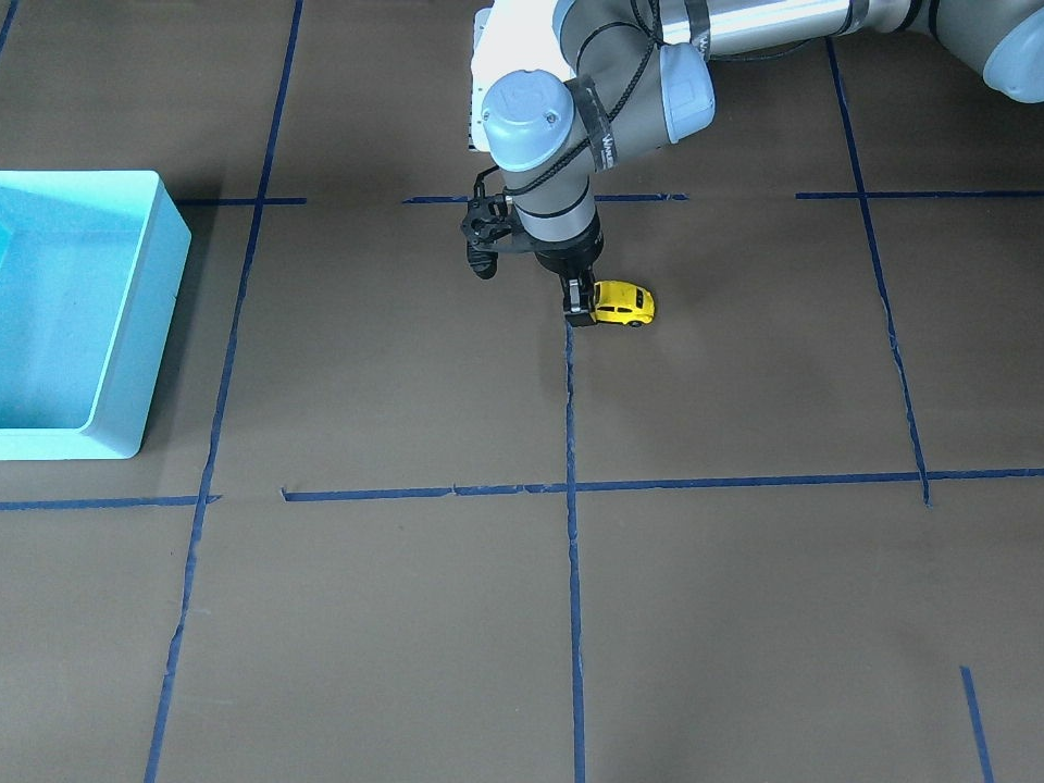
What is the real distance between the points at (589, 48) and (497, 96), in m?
0.12
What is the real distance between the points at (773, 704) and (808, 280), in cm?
51.0
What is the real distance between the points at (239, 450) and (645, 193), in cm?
59.1
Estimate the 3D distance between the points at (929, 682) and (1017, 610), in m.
0.13
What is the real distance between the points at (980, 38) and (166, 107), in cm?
101.3
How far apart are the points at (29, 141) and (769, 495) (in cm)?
105.7
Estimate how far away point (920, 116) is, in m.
1.08
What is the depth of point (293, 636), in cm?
75.7
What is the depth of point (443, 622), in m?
0.77
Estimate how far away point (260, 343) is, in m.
0.89
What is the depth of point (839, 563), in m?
0.81
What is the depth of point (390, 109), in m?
1.05
